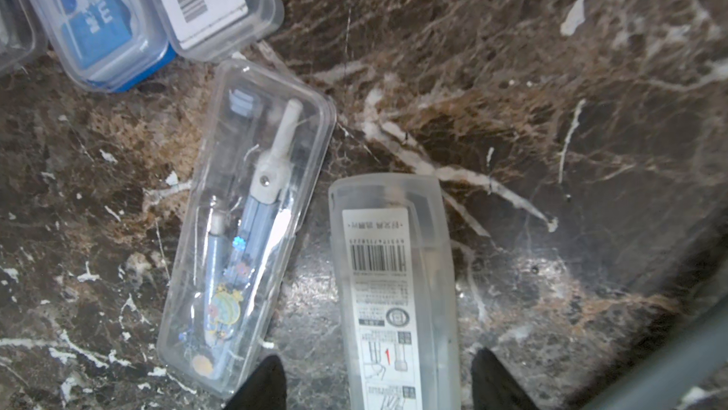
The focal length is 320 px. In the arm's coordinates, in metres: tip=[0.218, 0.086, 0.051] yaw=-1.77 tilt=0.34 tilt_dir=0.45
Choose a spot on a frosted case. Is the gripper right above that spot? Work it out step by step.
Frosted case: at (396, 275)
Spot straight below the gripper: (392, 320)
Offset right in the image ≈ 0.002 m
Offset up in the image ≈ 0.017 m
Image right, in the arm's axes = (cos(yaw), sin(yaw)) = (cos(-1.77), sin(-1.77)) = (-0.198, -0.980)
Image up, in the arm's axes = (-sin(yaw), cos(yaw)) = (0.980, -0.198)
Move = offset right × image right + offset up × image up = 0.002 × (-0.198, -0.980) + 0.017 × (0.980, -0.198) = (0.016, -0.005) m
Goal = tip + move = (0.218, 0.086) + (0.016, -0.005) = (0.234, 0.081) m
Length of the move = √(0.016² + (-0.005)²) = 0.017 m
Lined up (within 0.02 m)? 0.017 < 0.02, so yes
